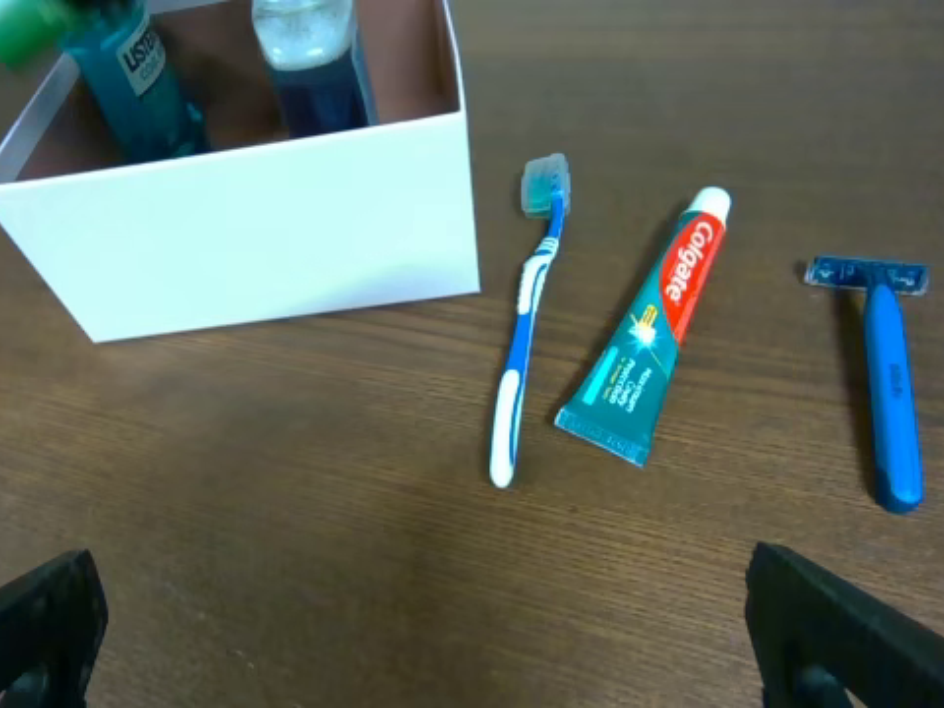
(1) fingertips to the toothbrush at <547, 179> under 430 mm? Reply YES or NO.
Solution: YES
